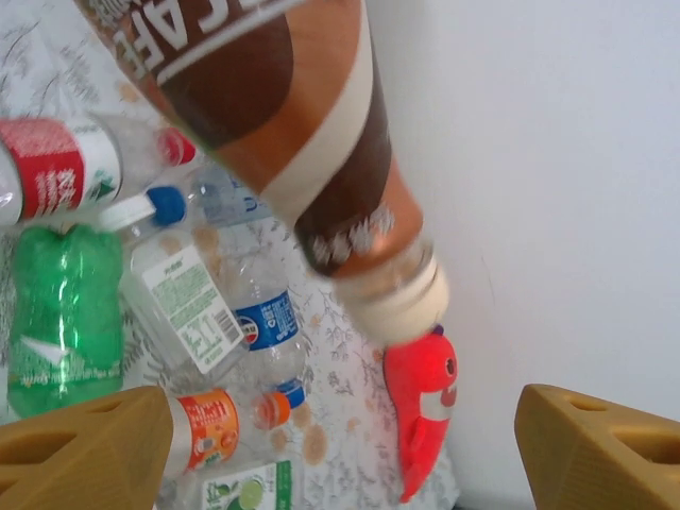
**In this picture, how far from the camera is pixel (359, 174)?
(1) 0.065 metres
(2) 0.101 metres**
(2) 0.101 metres

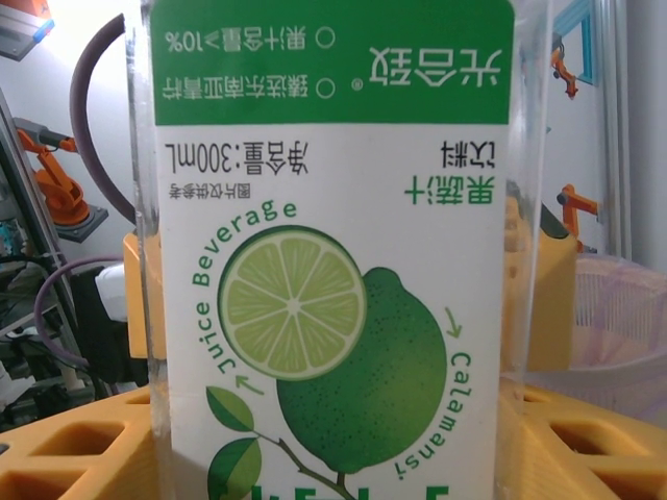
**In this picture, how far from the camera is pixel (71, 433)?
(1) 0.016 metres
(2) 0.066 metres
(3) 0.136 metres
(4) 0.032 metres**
(2) 0.066 metres

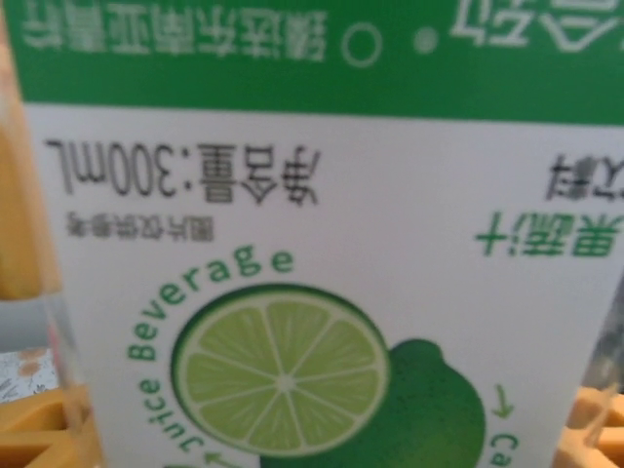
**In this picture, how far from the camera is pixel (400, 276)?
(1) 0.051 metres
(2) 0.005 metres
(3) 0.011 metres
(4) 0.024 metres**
(1) 0.051 metres

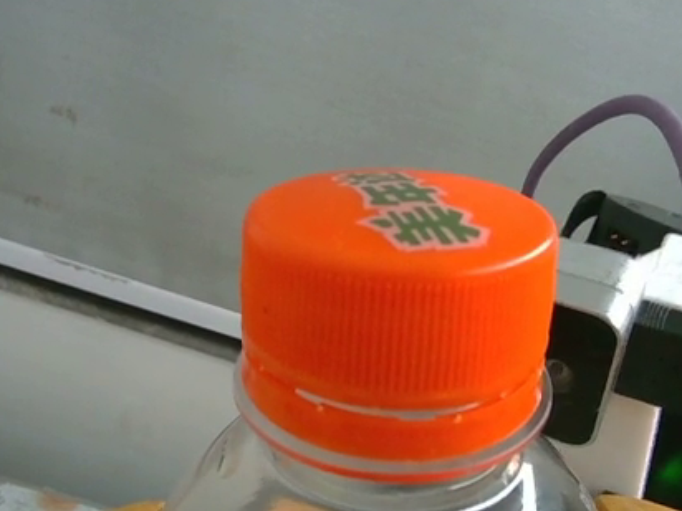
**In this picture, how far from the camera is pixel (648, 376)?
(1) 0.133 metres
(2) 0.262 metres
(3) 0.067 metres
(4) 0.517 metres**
(1) 0.133 metres

